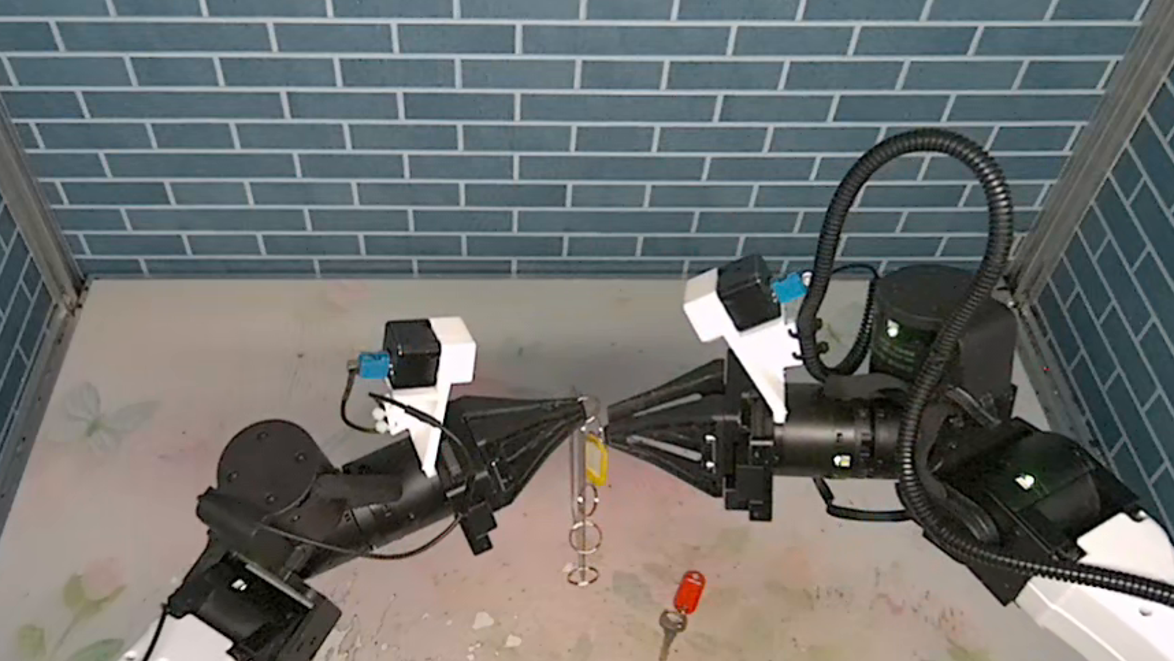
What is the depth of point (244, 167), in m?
1.138
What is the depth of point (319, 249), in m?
1.243
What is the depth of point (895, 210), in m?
1.198
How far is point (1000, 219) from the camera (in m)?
0.448
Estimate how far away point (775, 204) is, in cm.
119.3
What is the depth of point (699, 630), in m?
0.948
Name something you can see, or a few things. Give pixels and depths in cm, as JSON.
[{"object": "key with red tag", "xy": [690, 590], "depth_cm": 96.6}]
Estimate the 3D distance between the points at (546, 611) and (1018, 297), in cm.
76.1
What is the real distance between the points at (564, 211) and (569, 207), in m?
0.008
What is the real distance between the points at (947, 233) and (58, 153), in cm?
105.0
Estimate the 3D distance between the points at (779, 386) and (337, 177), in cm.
70.5
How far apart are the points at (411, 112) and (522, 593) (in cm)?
52.2
